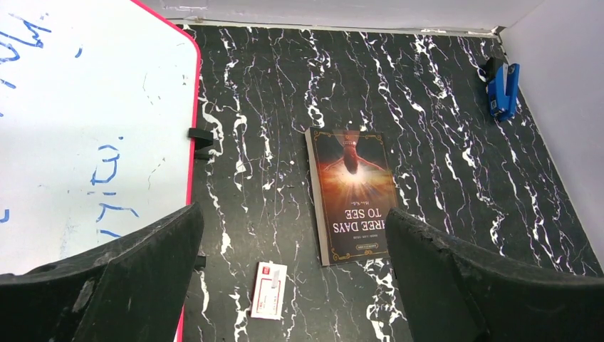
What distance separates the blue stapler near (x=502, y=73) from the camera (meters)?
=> The blue stapler near (x=502, y=73) sits about 0.664 m away.
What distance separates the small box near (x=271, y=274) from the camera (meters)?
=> The small box near (x=271, y=274) sits about 0.407 m away.
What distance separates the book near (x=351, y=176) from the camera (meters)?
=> The book near (x=351, y=176) sits about 0.489 m away.
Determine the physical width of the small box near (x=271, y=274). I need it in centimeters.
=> Somewhere near 3.8 cm.
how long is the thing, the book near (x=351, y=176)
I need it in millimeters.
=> I'd put the book near (x=351, y=176) at 208 mm.
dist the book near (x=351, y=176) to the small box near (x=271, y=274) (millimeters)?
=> Around 194 mm.
